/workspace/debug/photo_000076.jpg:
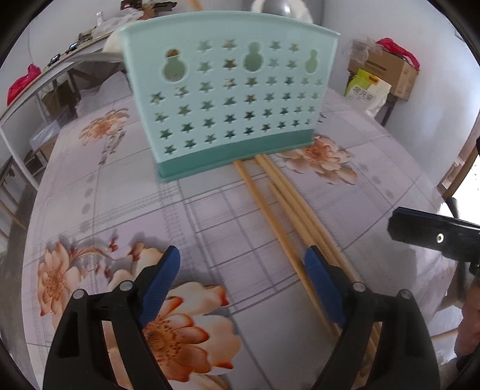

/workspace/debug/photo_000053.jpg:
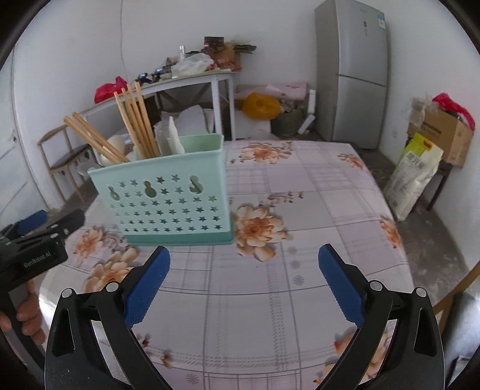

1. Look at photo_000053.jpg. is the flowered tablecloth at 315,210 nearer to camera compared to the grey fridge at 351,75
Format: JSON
{"result": true}
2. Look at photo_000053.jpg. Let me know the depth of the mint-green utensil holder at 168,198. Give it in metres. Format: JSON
{"result_m": 0.207}
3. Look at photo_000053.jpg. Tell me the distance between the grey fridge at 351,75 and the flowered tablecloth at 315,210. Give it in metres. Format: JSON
{"result_m": 1.610}
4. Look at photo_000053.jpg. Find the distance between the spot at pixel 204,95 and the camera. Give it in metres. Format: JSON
{"result_m": 1.682}
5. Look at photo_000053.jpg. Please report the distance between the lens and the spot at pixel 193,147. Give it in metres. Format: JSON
{"result_m": 0.226}
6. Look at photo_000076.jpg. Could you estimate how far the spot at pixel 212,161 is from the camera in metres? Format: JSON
{"result_m": 0.172}
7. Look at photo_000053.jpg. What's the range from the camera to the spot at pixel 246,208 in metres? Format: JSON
{"result_m": 0.320}
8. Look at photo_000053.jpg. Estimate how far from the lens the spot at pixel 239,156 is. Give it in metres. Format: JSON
{"result_m": 0.475}
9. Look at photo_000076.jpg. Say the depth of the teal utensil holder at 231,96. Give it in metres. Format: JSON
{"result_m": 0.128}
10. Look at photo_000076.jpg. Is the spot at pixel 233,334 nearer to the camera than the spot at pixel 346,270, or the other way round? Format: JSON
{"result": "spot at pixel 233,334"}
